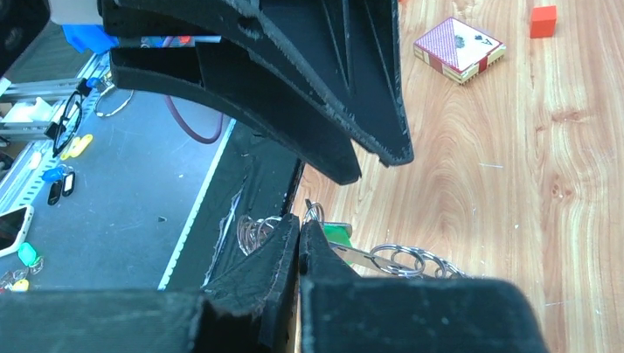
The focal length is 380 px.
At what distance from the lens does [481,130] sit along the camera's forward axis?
0.41 metres

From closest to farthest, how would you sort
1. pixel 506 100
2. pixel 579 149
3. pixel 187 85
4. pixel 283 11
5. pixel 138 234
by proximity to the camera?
pixel 283 11 < pixel 187 85 < pixel 579 149 < pixel 506 100 < pixel 138 234

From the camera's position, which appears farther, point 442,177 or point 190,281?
point 190,281

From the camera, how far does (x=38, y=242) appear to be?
56.2 cm

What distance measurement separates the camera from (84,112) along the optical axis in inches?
28.40

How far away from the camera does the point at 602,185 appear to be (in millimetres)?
341

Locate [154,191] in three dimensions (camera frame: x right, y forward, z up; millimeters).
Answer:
(-225, 537, -22)

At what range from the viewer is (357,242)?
393mm

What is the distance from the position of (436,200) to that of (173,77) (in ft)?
1.00

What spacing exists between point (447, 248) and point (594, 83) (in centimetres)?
24.6

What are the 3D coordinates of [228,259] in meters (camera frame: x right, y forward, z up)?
(-0.096, 0.434, -0.097)

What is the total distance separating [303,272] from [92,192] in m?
0.60

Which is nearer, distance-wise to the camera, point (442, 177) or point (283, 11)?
point (283, 11)

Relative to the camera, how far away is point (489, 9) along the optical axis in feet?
1.67

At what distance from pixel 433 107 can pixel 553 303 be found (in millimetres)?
247

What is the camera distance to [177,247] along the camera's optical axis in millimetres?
466

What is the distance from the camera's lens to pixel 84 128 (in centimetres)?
69.0
